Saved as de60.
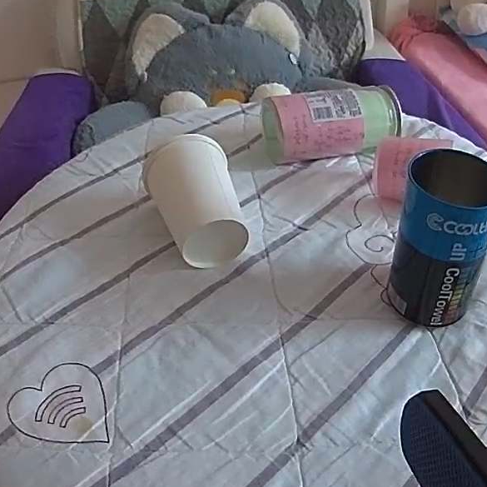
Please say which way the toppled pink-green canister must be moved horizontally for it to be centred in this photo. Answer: Left
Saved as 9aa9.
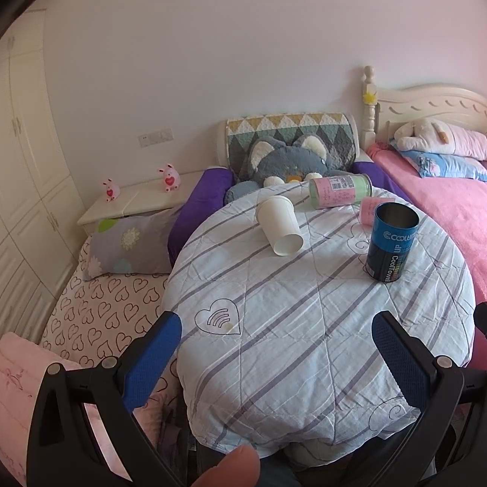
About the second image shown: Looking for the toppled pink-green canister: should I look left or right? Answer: Right
